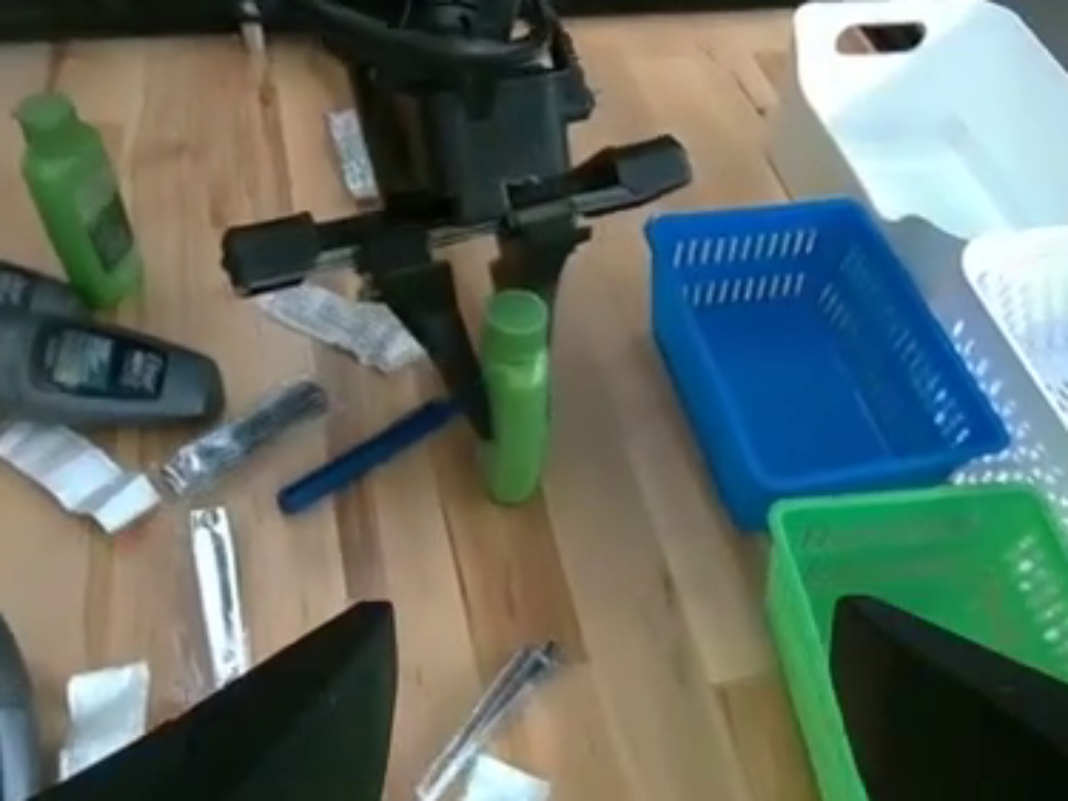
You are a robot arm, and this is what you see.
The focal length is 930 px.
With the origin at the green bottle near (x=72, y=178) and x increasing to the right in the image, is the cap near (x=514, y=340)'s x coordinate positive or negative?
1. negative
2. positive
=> 2
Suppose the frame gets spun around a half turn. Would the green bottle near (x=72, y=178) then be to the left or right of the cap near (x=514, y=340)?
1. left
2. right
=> 2
